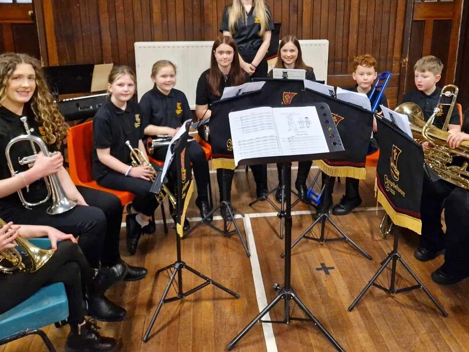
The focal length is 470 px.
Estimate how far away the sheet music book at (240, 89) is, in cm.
272.9
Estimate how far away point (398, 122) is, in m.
2.350
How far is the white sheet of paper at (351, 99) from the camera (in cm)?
279.1
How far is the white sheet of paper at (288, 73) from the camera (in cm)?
311.1
